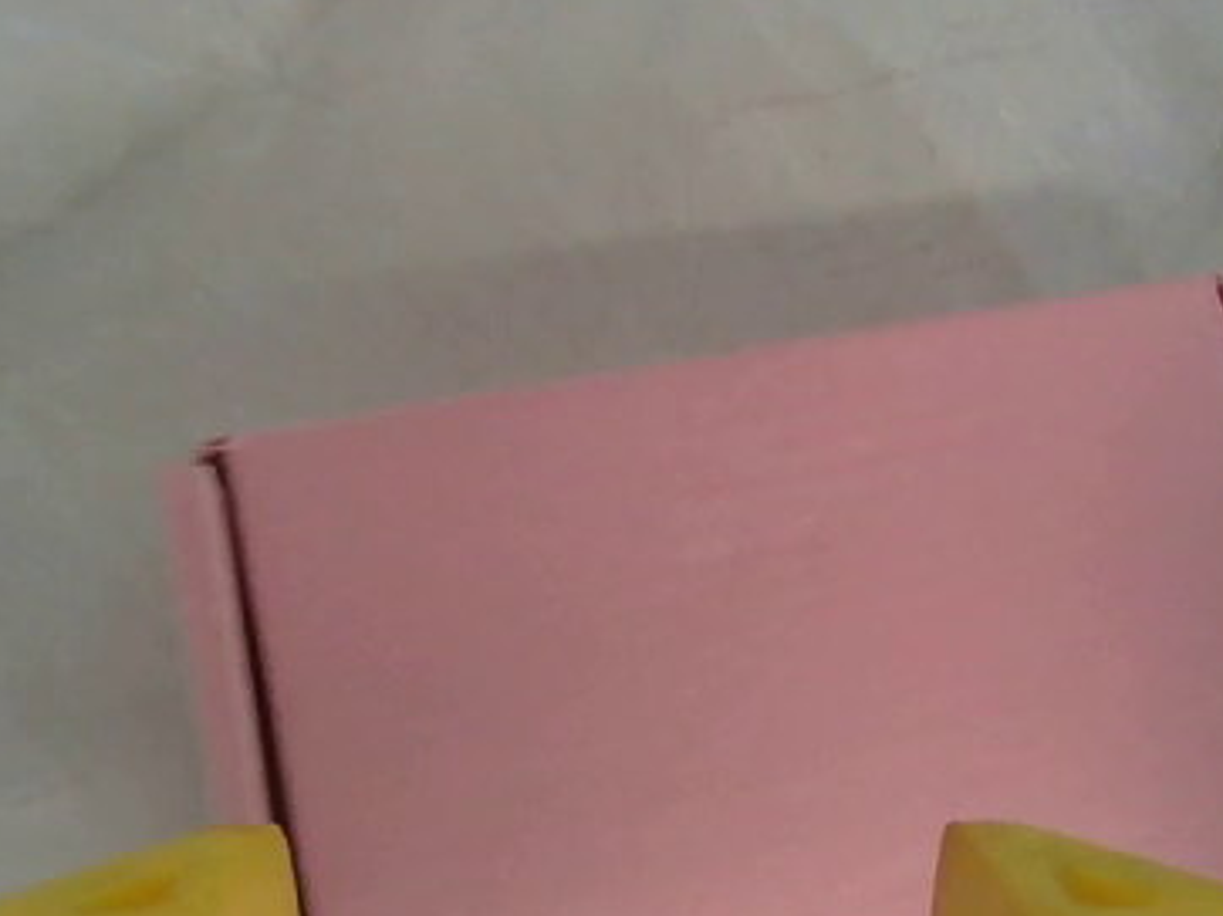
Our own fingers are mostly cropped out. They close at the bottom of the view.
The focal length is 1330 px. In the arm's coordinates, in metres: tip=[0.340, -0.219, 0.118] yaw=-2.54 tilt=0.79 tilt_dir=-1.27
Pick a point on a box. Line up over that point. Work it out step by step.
Box: at (609, 681)
Spot straight below the gripper: (463, 862)
Gap right in the image ~ 0.017 m
Gap up in the image ~ 0.020 m
Image right, in the arm's axes = (cos(yaw), sin(yaw)) = (cos(-2.54), sin(-2.54)) = (-0.824, -0.566)
Image up, in the arm's axes = (-sin(yaw), cos(yaw)) = (0.566, -0.824)
Move = gap right * image right + gap up * image up = 0.017 * (-0.824, -0.566) + 0.020 * (0.566, -0.824) = (-0.003, -0.026) m
Target = tip + move = (0.340, -0.219) + (-0.003, -0.026) = (0.337, -0.245) m
Distance to move = sqrt((-0.003)**2 + (-0.026)**2) = 0.026 m
Lined up before the move (within 0.02 m)? 0.026 >= 0.02, so no
